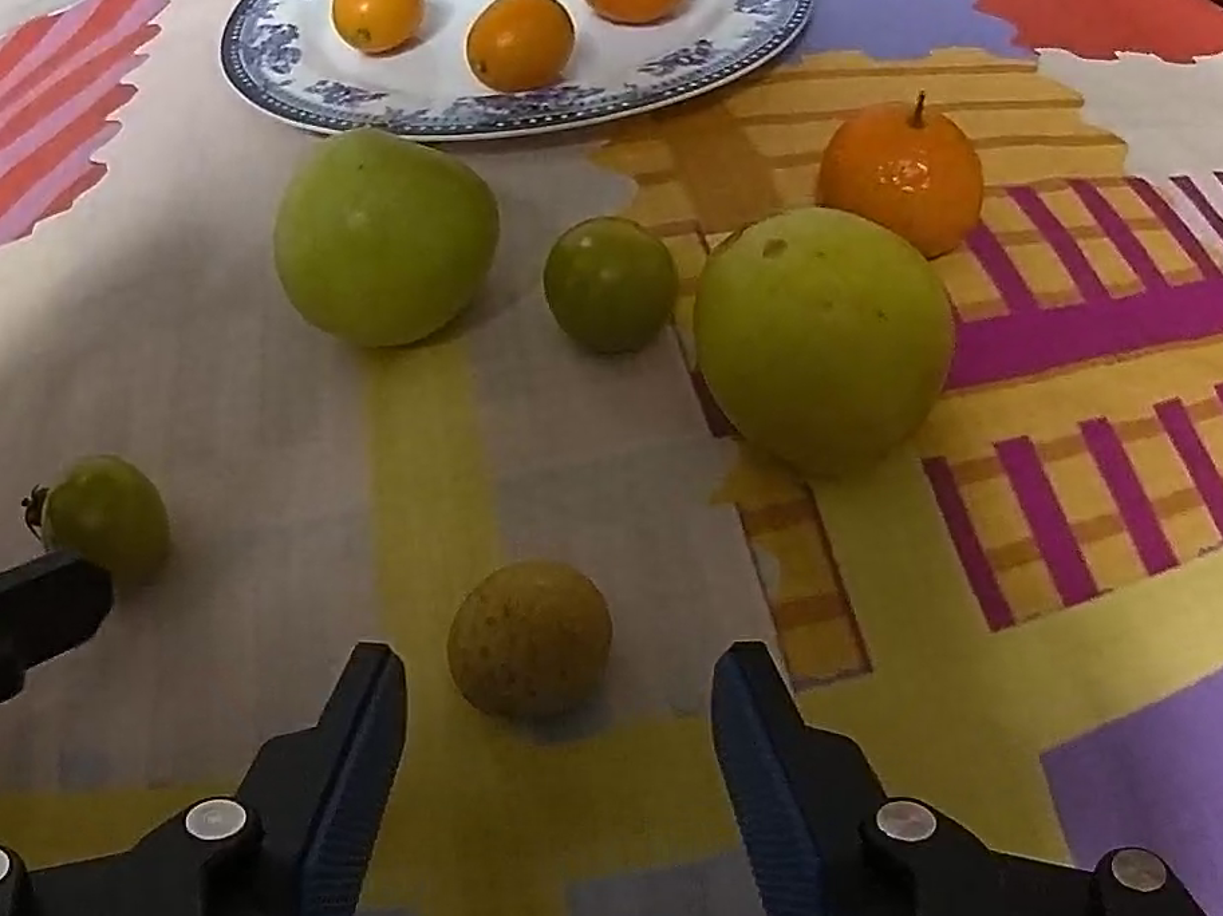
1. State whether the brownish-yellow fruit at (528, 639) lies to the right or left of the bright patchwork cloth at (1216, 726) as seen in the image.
Left.
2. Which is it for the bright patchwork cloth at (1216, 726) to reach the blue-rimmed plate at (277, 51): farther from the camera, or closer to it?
Farther.
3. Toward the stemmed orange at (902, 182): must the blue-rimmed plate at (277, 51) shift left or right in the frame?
Right.
